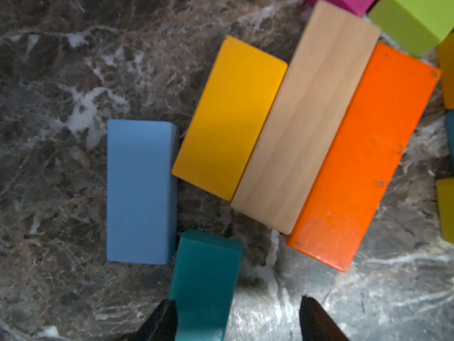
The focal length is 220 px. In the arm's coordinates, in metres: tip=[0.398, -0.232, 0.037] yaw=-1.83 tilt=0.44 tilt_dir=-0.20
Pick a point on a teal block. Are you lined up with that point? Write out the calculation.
Teal block: at (203, 291)
Spot straight below the gripper: (235, 302)
Error right in the picture ~ -0.014 m
Error up in the picture ~ 0.005 m
Picture right, in the arm's axes = (cos(yaw), sin(yaw)) = (cos(-1.83), sin(-1.83)) = (-0.256, -0.967)
Picture up, in the arm's axes = (-sin(yaw), cos(yaw)) = (0.967, -0.256)
Move = error right * picture right + error up * picture up = -0.014 * (-0.256, -0.967) + 0.005 * (0.967, -0.256) = (0.008, 0.012) m
New position = tip + move = (0.398, -0.232) + (0.008, 0.012) = (0.406, -0.220) m
Length of the move = sqrt(0.008**2 + 0.012**2) = 0.014 m
Lined up (within 0.02 m)? 0.014 < 0.02, so yes
